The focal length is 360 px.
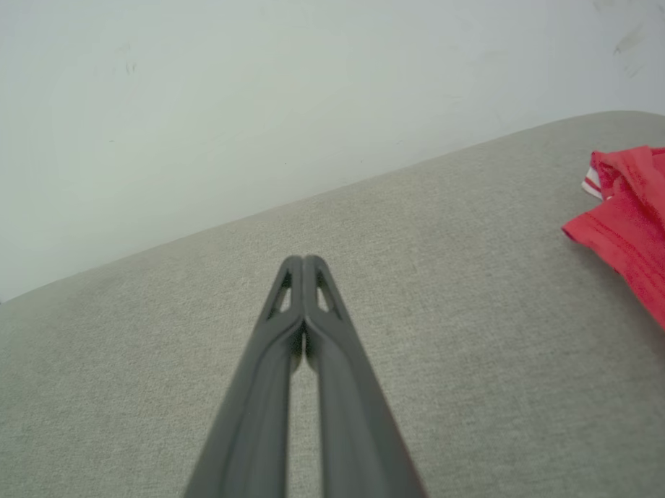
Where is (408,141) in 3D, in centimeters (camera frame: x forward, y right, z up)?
(62.5, 13.0, 18.7)

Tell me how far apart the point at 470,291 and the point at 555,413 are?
89mm

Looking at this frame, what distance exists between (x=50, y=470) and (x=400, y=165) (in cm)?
61.1

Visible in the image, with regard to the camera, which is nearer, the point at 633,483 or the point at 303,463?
the point at 633,483

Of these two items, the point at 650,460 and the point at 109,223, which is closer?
the point at 650,460

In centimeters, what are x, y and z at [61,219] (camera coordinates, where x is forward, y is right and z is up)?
(69.7, -57.6, 6.3)

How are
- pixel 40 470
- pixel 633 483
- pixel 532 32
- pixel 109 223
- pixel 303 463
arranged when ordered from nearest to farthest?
pixel 633 483, pixel 303 463, pixel 40 470, pixel 532 32, pixel 109 223

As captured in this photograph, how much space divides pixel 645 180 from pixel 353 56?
17.33 inches

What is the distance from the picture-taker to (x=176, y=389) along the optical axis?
25.5 cm

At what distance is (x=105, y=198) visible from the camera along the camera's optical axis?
0.671 m

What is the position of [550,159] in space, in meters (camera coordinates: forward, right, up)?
(0.374, 0.218, 0.090)

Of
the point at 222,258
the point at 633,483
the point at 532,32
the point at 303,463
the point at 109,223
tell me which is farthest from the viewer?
the point at 109,223

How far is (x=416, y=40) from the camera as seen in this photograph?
0.543m

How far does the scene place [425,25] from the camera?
0.533 m

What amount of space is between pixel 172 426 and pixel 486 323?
21.7cm

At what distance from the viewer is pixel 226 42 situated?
0.533m

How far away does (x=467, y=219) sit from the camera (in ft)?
1.062

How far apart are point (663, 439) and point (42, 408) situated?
1.380 feet

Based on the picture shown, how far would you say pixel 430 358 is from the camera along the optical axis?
0.222m

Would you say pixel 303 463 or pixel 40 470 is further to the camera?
pixel 40 470

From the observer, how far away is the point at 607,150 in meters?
0.357

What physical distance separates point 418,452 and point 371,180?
35.3 centimetres

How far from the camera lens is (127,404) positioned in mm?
258
